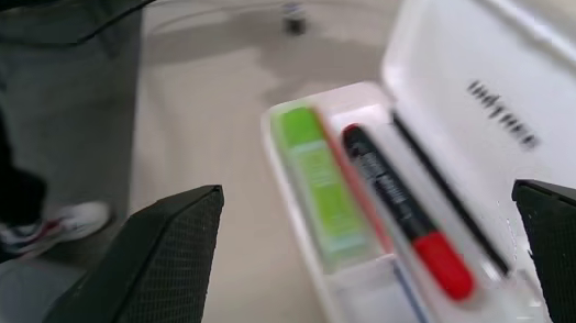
Ignore everything else; how wide is the red marker @ <444, 264>? 1.5 cm
Range to the red marker @ <444, 264>? 20.0 cm
